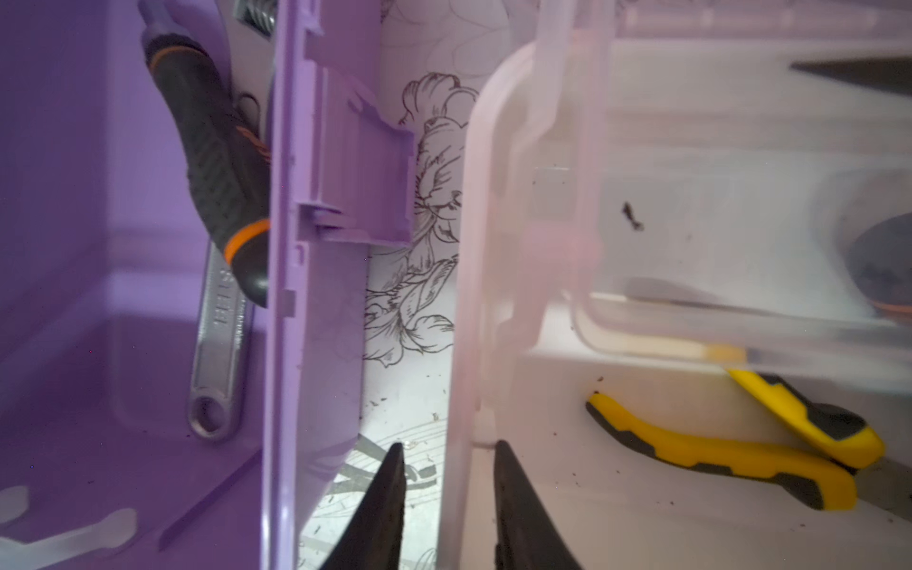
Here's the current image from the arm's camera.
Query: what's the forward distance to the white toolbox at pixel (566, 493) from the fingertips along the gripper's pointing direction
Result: About 1.1 inches along the axis.
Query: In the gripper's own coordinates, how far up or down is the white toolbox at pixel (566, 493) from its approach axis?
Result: It's 2.4 inches down in the gripper's frame.
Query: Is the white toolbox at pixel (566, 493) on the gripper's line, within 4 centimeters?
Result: no
